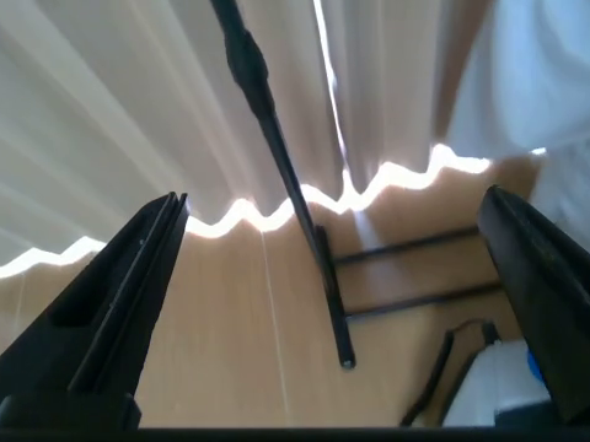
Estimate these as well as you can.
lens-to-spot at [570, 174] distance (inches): 26
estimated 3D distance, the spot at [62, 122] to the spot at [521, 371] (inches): 36
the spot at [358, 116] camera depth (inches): 30
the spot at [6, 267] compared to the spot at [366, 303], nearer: spot at [366, 303]
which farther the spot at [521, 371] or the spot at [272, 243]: spot at [272, 243]
